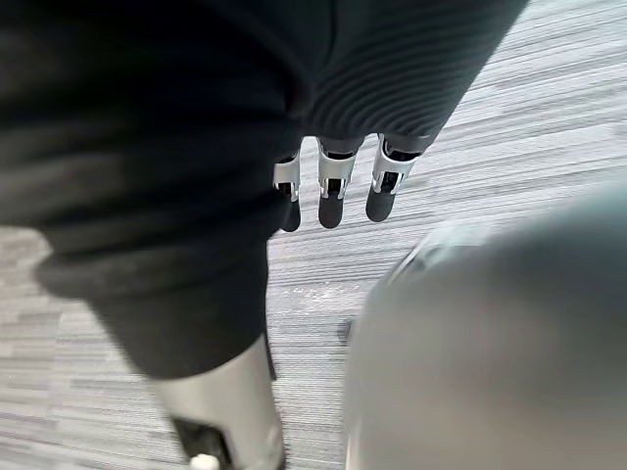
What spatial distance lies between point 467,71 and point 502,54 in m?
0.644

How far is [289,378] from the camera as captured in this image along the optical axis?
1.714 feet

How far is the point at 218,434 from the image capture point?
6.9 cm

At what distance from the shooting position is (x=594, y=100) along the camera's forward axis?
471 mm

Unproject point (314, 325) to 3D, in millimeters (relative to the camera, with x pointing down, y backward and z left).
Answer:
(141, -529, -16)

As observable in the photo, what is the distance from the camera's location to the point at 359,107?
0.082 m

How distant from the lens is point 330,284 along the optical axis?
53.9 cm

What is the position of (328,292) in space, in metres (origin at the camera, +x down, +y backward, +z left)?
(0.082, -0.536, -0.041)

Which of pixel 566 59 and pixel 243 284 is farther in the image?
pixel 566 59

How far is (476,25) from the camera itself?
60 millimetres

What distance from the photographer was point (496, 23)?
0.201 ft

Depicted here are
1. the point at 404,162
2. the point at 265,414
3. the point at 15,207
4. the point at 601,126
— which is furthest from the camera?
the point at 601,126

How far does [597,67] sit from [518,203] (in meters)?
0.280

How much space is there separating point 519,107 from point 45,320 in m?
1.221

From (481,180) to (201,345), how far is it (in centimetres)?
55.4

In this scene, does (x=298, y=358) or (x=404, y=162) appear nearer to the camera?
(x=404, y=162)

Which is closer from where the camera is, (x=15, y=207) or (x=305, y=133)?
(x=15, y=207)

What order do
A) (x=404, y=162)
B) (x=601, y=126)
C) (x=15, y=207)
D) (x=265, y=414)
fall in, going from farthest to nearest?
(x=601, y=126) → (x=404, y=162) → (x=265, y=414) → (x=15, y=207)

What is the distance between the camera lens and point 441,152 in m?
0.531

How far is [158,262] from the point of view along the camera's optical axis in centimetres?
5.0

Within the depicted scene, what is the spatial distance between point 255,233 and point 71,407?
953mm

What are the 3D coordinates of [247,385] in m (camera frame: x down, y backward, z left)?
(0.033, -0.071, 0.014)

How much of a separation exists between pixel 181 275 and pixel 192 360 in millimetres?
21
